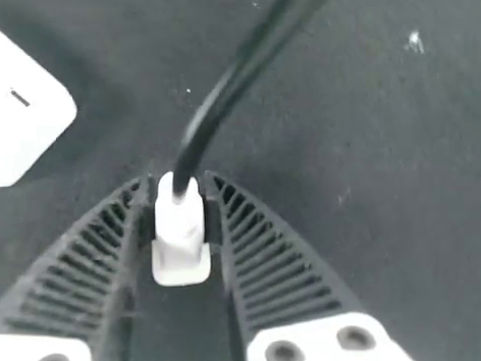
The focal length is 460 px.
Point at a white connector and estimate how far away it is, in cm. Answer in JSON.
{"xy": [179, 250], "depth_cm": 11.7}
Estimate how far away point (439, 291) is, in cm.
15.1
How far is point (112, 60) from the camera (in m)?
0.146
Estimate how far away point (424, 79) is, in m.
0.154
